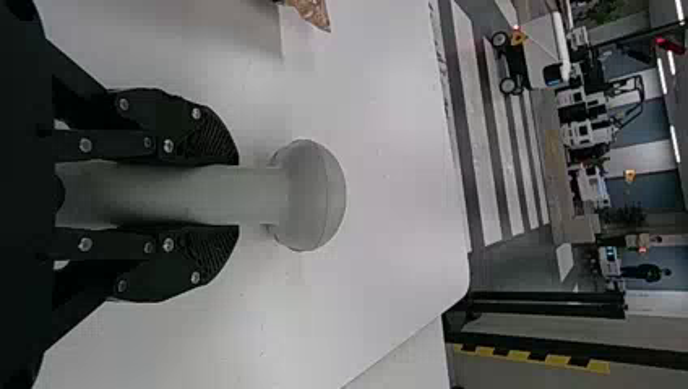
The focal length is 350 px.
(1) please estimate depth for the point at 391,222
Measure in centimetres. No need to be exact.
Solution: 40 centimetres
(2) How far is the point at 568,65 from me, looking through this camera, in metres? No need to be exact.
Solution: 3.88 metres
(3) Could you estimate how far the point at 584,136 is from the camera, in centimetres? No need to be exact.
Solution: 784 centimetres
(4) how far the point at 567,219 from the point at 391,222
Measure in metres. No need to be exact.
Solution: 6.77 metres
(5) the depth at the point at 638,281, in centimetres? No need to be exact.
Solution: 1166 centimetres
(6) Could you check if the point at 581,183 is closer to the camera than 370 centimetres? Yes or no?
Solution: no
